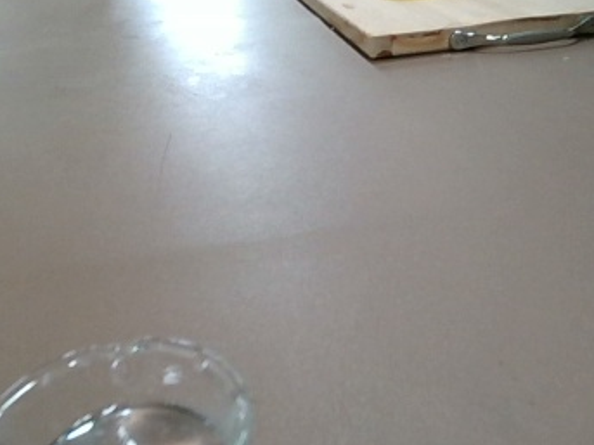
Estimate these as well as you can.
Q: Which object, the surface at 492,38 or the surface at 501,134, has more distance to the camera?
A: the surface at 492,38
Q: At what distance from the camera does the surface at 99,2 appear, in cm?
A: 83.3 cm
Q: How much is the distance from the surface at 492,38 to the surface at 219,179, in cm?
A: 27.3 cm
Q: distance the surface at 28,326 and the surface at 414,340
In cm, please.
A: 13.6 cm
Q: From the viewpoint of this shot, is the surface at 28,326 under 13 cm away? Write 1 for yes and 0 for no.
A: 0
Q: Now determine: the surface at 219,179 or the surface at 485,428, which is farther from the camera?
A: the surface at 219,179
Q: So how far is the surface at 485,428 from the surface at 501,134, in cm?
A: 21.5 cm
